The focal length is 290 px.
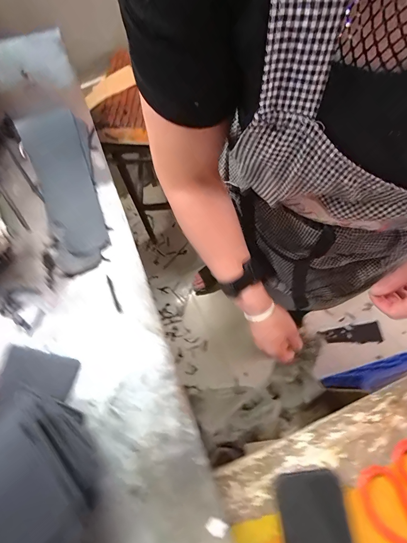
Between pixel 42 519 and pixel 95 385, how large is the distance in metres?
0.12

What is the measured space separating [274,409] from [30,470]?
68.6 centimetres

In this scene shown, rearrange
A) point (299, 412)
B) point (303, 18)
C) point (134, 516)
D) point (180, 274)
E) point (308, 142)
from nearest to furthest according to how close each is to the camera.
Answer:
point (303, 18) → point (308, 142) → point (134, 516) → point (299, 412) → point (180, 274)

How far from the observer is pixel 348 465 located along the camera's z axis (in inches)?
13.78

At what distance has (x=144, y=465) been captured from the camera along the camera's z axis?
0.31m

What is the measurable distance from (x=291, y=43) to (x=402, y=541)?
1.562 feet

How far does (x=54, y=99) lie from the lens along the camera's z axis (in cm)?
49.5

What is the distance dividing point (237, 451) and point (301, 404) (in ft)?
0.72

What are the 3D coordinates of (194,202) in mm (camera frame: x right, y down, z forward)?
(-10, -80, 338)

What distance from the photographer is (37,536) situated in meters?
0.23

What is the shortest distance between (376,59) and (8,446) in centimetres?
42.7

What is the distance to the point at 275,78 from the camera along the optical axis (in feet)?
0.57

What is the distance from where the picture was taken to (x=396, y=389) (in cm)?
40.7

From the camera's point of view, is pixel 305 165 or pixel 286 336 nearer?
pixel 305 165

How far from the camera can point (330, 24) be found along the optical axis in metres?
0.15

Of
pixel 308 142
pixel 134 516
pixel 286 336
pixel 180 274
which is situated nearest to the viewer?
pixel 308 142

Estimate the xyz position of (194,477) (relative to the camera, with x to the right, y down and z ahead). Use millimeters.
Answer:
(-9, 213, 302)

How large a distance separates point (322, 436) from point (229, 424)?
1.486ft

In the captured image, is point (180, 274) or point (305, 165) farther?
point (180, 274)

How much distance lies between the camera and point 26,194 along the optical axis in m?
0.45

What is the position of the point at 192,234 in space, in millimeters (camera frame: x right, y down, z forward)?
(-14, -45, 356)

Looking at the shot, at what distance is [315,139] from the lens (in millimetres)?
199

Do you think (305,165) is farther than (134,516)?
No
